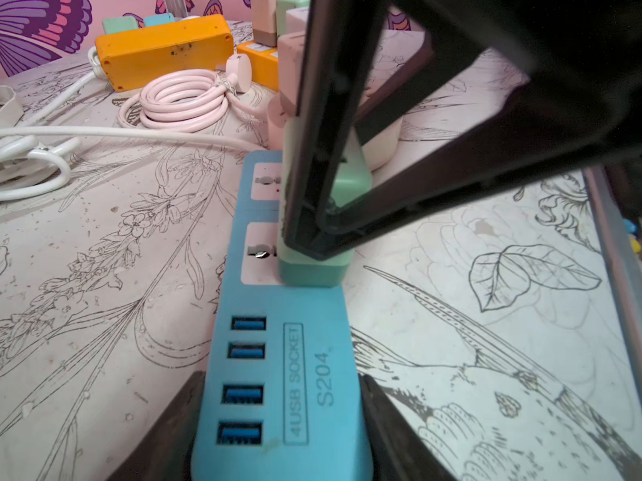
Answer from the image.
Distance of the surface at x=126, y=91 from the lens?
~30.1 centimetres.
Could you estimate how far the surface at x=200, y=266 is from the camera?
~14.7 centimetres.
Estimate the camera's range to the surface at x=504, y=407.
~11.5 centimetres.
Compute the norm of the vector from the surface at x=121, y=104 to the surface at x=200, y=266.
~25.7 centimetres.
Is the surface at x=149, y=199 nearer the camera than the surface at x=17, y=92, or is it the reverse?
The surface at x=149, y=199.
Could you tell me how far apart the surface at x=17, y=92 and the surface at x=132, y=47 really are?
~18.9 centimetres.
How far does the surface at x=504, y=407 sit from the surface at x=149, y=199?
~22.1 centimetres.
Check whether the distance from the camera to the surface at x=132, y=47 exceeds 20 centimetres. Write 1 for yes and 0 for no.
1
